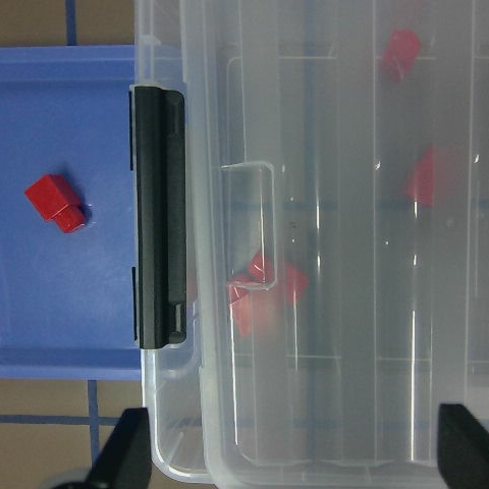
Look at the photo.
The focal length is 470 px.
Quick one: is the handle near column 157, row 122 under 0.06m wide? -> Yes
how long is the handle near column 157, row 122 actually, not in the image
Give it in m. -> 0.172
